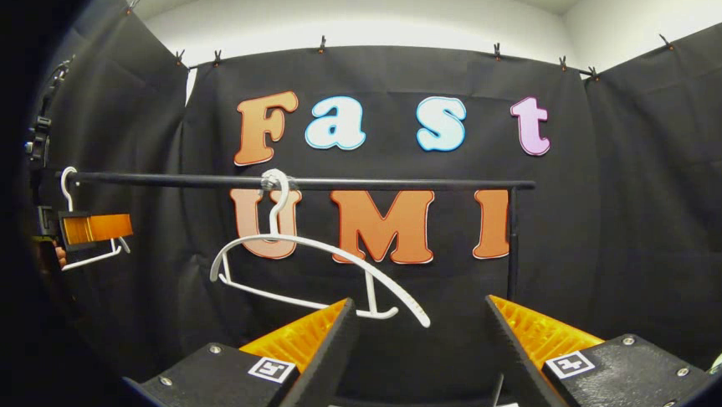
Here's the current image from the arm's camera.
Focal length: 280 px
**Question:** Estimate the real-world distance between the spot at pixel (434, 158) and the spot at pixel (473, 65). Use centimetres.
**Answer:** roughly 56.5 cm

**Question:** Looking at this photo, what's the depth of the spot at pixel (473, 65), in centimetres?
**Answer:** roughly 98.5 cm

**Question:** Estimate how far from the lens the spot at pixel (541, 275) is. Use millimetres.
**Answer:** roughly 933 mm

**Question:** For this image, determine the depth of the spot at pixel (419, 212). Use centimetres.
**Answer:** roughly 95.3 cm

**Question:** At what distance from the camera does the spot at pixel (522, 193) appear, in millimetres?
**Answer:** roughly 939 mm

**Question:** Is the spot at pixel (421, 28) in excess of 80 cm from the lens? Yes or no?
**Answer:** yes

